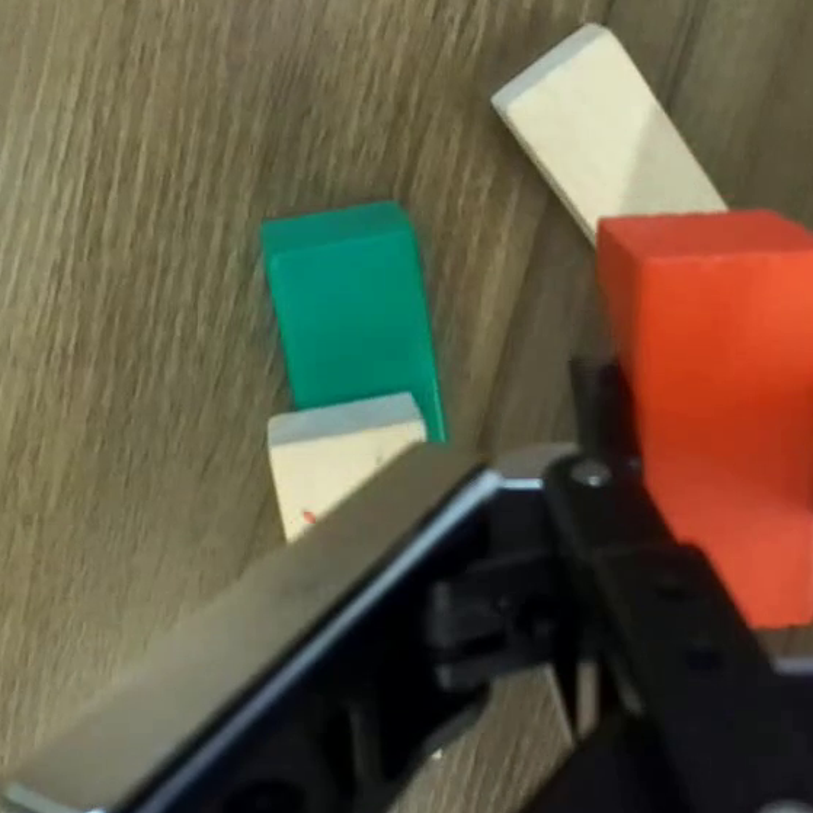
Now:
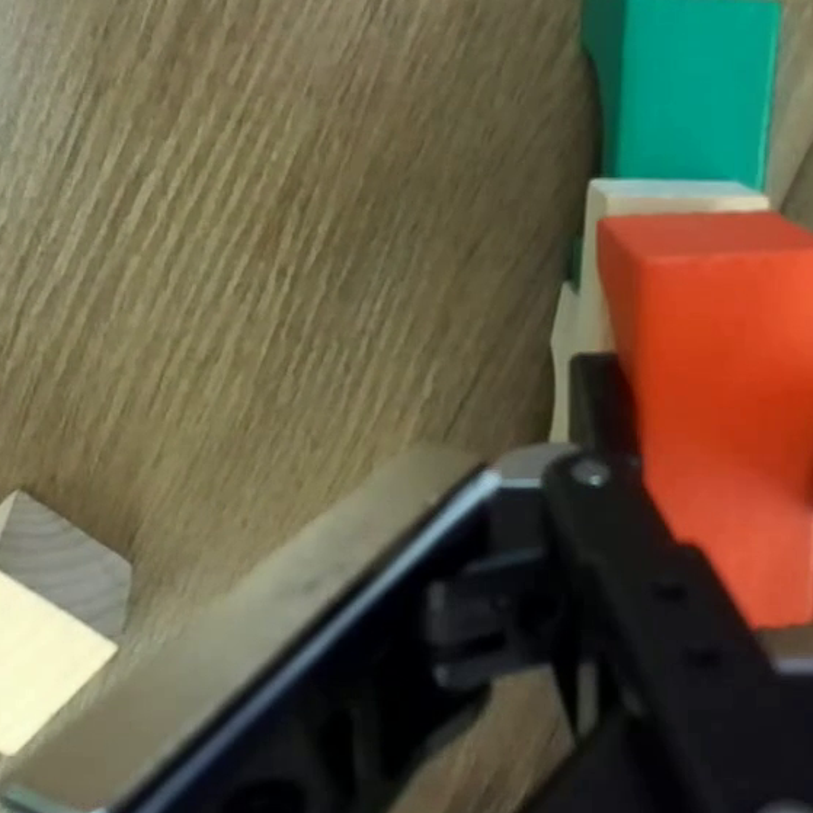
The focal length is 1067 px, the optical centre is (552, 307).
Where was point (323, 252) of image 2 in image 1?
[62, 494]
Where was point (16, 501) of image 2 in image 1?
out of view
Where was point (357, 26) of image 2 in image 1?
[46, 296]
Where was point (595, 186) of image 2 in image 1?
[274, 422]
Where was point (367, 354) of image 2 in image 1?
[127, 572]
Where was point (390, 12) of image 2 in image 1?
[75, 277]
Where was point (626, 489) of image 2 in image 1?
on the gripper
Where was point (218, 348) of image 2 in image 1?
out of view
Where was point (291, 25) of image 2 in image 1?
out of view
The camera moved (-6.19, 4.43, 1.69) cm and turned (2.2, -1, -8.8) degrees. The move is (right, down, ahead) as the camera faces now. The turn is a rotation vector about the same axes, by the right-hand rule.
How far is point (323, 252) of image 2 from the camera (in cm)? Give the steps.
Match in image 1: (62, 494)
Lens distortion: small
With the camera's turn undone = (62, 494) rotated by (-2.2, 1, 8.8) degrees = (56, 459)
Parallax in x = 56 - 323 = -267 px
Pixels from centre = 56 - 552 = -496 px
Depth = (focal length * move right - pixels from centre * move ahead) / parallax = (1067 * (-6.19) - (-496) * 1.69) / (-267) = (-6604.73 - (-838.24)) / (-267) = -5766.49 / (-267) = 21.6 cm
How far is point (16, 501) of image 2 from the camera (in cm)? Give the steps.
Match in image 1: out of view, so can't triangulate
Estimated depth: about 21.1 cm
